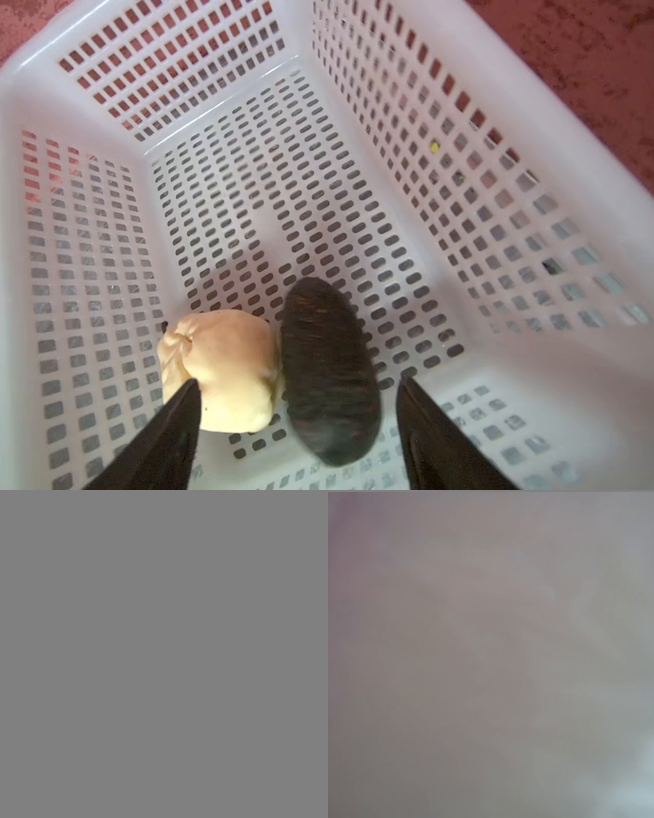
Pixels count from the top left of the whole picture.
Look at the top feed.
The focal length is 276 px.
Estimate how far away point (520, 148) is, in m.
0.10
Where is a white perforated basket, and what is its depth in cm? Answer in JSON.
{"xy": [205, 84], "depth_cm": 25.2}
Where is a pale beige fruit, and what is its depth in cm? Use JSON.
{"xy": [225, 364], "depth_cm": 15.2}
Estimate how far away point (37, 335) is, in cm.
14.8
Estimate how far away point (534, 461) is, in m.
0.11
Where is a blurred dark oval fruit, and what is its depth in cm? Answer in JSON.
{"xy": [328, 374], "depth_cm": 13.7}
